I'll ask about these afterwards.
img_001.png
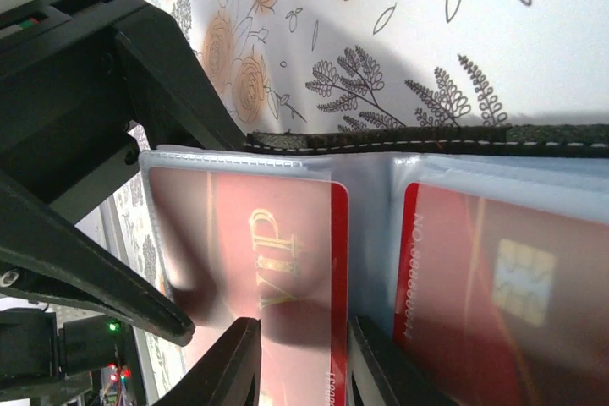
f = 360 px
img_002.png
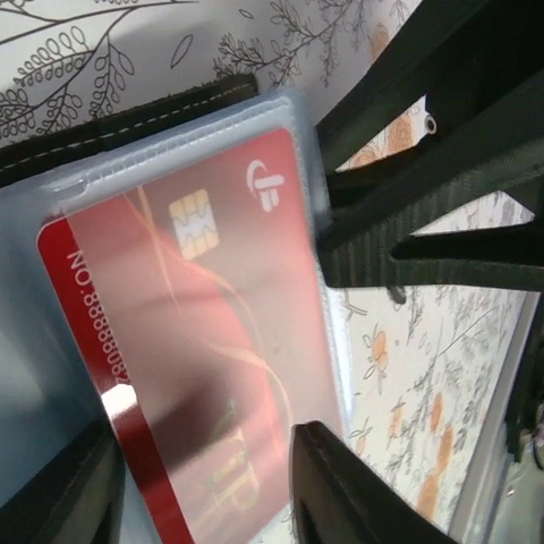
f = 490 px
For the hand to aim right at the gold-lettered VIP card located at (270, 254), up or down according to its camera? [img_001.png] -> up
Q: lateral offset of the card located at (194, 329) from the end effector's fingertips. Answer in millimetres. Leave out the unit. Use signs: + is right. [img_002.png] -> -3
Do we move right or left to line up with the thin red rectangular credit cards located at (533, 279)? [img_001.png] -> right
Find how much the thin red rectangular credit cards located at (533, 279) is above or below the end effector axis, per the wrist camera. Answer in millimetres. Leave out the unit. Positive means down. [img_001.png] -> -37
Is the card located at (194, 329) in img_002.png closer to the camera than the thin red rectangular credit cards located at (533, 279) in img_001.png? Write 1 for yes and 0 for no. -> 0
